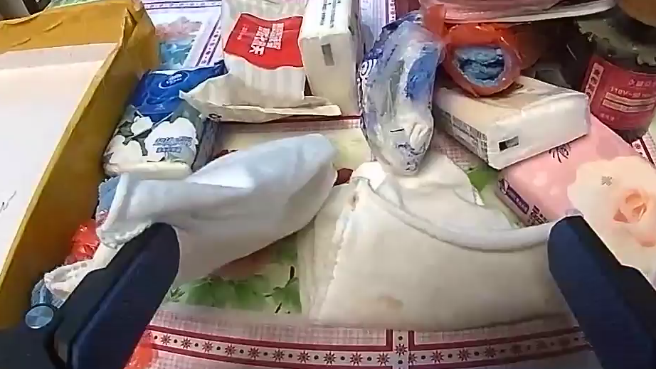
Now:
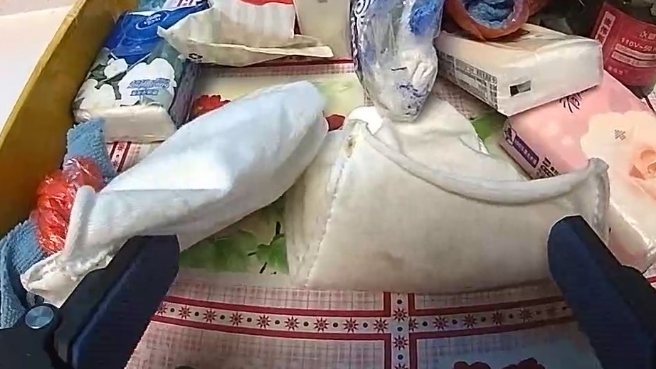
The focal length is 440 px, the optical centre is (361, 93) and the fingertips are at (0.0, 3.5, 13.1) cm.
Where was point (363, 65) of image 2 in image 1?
[367, 125]
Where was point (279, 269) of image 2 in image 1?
[292, 310]
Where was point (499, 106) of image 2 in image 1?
[490, 161]
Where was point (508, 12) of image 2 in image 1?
[499, 71]
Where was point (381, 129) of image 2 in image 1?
[383, 184]
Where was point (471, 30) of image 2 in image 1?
[466, 88]
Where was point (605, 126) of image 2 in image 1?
[593, 173]
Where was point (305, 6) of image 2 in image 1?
[314, 69]
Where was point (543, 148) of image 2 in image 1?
[532, 197]
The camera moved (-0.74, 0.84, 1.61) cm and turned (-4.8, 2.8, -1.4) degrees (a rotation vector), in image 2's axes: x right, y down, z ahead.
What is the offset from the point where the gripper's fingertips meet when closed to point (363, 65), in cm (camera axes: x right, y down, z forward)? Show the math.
Match in image 1: (367, 125)
Lens distortion: small
Corrected for the turn = (367, 125) rotated by (4.8, -2.8, 1.4) degrees = (345, 88)
Parallax in y = 88 - 65 = 23 px
Pixels from centre = 88 - 93 = -5 px
Depth = (focal length * move down - pixels from centre * move ahead) / parallax = (440 * 0.84 - (-5) * 1.61) / 23 = (369.6 - (-8.05)) / 23 = 377.65 / 23 = 16.4 cm
Right of the camera = (x - centre x) * depth / focal length = (363 - 361) * 16.4 / 440 = 0.1 cm
Down from the camera = (y - centre y) * depth / focal length = (65 - 93) * 16.4 / 440 = -1.0 cm
From the fingertips = (right, down, depth) - fingertips = (0.1, -1.0, 16.4) - (0.0, 3.5, 13.1) = (0.1, -4.5, 3.3) cm
Would the fingertips close on that exact spot? no
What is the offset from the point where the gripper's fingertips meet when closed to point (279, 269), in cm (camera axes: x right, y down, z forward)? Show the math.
Match in image 1: (292, 310)
Lens distortion: too large to triangulate
Depth: about 13.9 cm
Right of the camera: about -2.8 cm
Down from the camera: about 6.0 cm
From the fingertips = (right, down, depth) - fingertips = (-2.8, 6.0, 13.9) - (0.0, 3.5, 13.1) = (-2.8, 2.5, 0.8) cm
Would the fingertips close on that exact spot? no
